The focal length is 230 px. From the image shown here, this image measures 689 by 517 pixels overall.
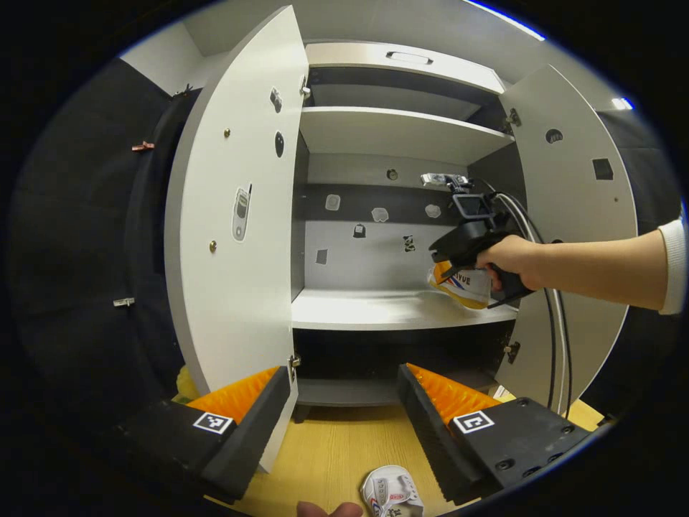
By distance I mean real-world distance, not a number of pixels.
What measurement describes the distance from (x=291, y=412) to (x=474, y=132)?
0.762 m

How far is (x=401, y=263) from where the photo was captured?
2.110 ft

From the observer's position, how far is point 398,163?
613mm

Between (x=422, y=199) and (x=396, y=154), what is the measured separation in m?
0.169

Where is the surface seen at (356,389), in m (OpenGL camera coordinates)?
(0.025, -0.310, -0.407)

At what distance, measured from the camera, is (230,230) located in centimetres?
16.5

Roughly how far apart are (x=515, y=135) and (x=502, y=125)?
2.65 inches

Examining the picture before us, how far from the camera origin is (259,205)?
22.3 centimetres

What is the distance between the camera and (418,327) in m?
0.375

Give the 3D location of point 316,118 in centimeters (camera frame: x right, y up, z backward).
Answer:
(-5.8, 34.1, -40.4)

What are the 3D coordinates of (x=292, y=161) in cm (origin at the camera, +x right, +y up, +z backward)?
(-8.5, 17.9, -33.9)

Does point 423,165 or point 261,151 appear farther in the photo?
point 423,165

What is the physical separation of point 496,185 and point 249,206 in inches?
22.95

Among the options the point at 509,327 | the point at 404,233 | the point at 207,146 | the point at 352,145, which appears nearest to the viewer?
the point at 207,146

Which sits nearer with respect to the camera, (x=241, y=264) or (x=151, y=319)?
(x=241, y=264)

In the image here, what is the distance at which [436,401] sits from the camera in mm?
91

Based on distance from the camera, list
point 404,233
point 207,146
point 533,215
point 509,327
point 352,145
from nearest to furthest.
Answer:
point 207,146 < point 533,215 < point 509,327 < point 352,145 < point 404,233

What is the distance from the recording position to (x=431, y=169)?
2.024 feet

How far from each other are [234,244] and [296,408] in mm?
459

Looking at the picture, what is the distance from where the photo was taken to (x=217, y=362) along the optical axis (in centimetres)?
13.7

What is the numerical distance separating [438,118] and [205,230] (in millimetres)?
497

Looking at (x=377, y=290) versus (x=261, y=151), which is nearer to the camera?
(x=261, y=151)

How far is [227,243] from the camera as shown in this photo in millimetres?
163
